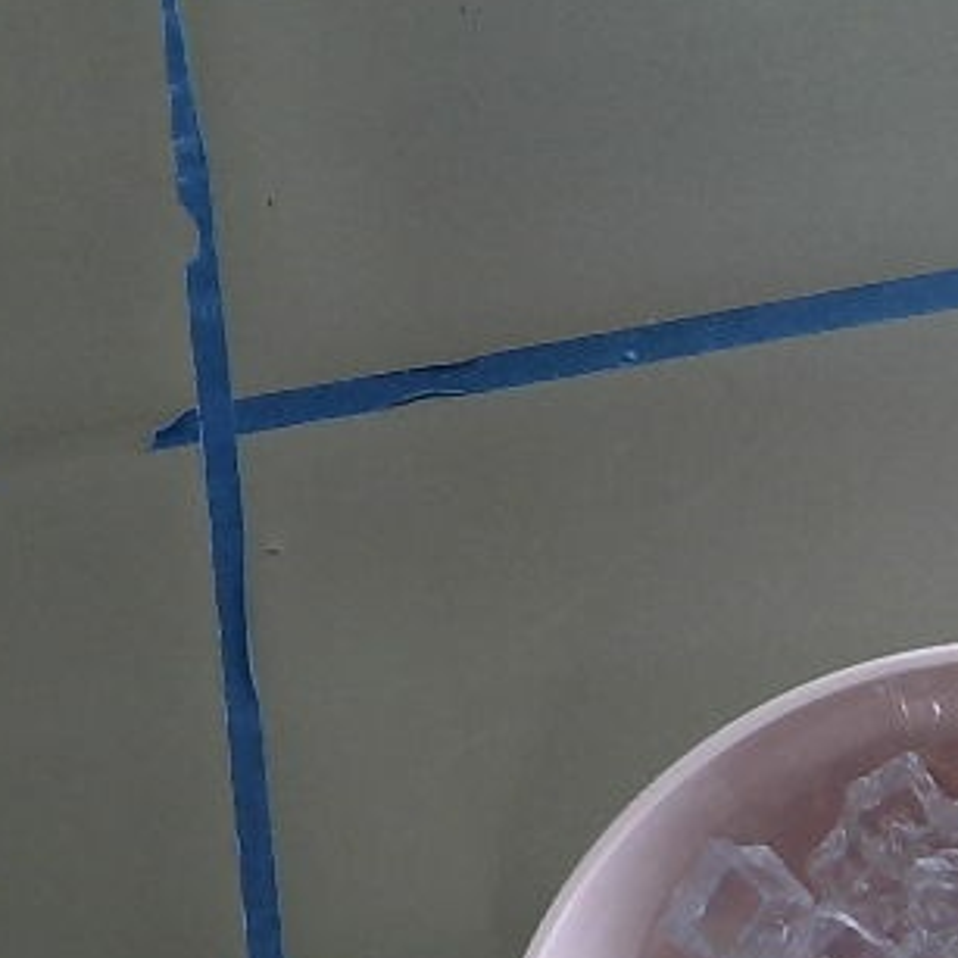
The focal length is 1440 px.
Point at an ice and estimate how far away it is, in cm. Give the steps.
Pixel: (738, 900)
Opposite edges: (689, 874), (783, 942)
Size in the image = √((783 − 689)² + (942 − 874)²) = 116 px
Physical size ≈ 2.6 cm
Distance = focal length × physical size / size in the image = 1440 × 2.6 / 116 = 32.3 cm
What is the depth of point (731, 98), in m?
0.382
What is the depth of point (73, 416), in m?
0.397
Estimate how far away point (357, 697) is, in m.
0.377
